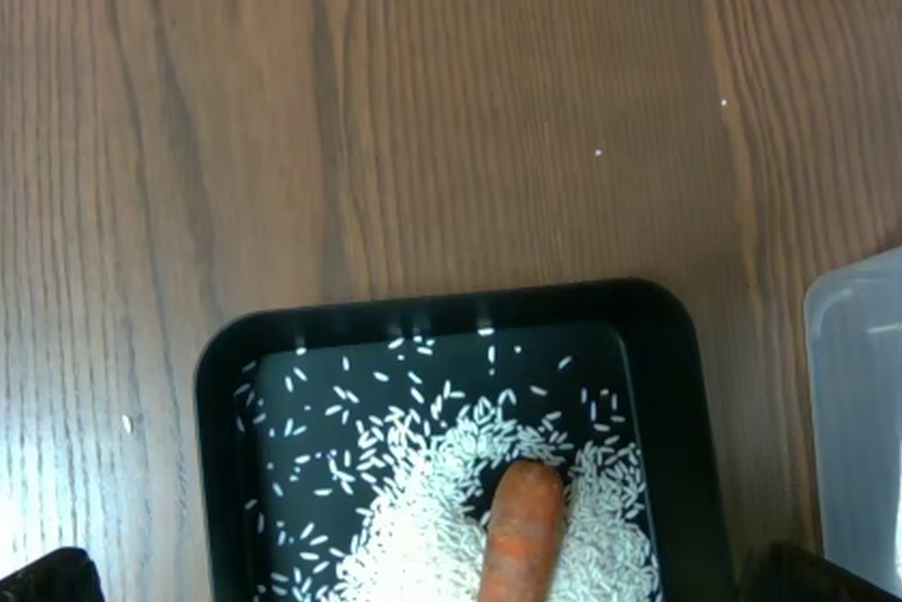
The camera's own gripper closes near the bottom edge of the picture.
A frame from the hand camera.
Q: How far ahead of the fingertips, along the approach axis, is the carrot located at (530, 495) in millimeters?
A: Estimated 140 millimeters.
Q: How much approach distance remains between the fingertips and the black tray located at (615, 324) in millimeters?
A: Estimated 201 millimeters.
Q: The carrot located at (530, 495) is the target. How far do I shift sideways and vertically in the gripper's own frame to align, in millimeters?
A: Move the gripper 43 millimeters to the right and 98 millimeters down.
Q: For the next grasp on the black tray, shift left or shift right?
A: I'm going with right.
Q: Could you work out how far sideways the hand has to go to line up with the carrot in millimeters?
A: 43 millimeters to the right, roughly.
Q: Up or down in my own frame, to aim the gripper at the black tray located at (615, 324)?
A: You'd move down.
